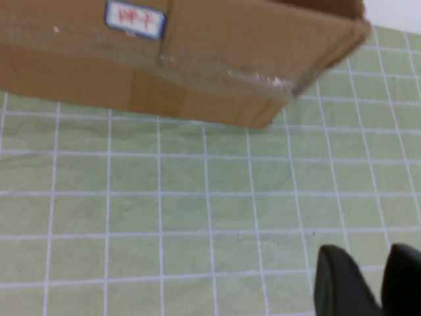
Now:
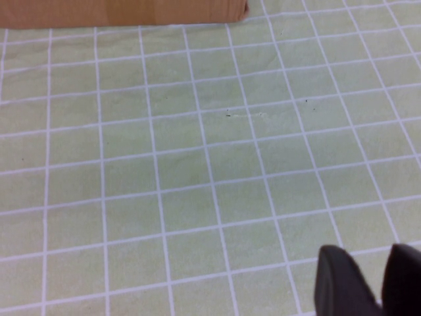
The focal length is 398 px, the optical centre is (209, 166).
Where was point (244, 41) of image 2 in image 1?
[261, 153]
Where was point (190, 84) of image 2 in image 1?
[204, 197]
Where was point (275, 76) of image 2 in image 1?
[288, 199]
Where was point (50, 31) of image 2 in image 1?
[59, 105]
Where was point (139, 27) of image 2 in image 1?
[158, 117]
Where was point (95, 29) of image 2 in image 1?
[110, 112]
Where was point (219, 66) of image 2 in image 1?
[235, 179]
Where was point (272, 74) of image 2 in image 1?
[284, 196]
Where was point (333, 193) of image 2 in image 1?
out of view
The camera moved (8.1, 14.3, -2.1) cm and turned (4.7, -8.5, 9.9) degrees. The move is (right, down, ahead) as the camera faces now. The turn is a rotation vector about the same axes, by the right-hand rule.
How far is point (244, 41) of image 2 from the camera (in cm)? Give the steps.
Match in image 1: (261, 153)
Lens distortion: small
Without the rotation = (261, 153) rotated by (-4.7, 8.5, -9.9) degrees = (322, 171)
Shift in y = 171 − 41 = 130 px
Pixels from centre = 171 − 166 = 5 px
Depth = (focal length × move down − pixels from centre × move ahead) / shift = (398 × 14.3 − 5 × (-2.1)) / 130 = (5691.4 − (-10.5)) / 130 = 5701.9 / 130 = 43.9 cm
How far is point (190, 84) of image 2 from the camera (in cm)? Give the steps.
Match in image 1: (204, 197)
Lens distortion: small
Without the rotation = (204, 197) rotated by (-4.7, 8.5, -9.9) degrees = (272, 226)
Shift in y = 226 − 84 = 142 px
Pixels from centre = 226 − 166 = 60 px
Depth = (focal length × move down − pixels from centre × move ahead) / shift = (398 × 14.3 − 60 × (-2.1)) / 142 = (5691.4 − (-126)) / 142 = 5817.4 / 142 = 41.0 cm
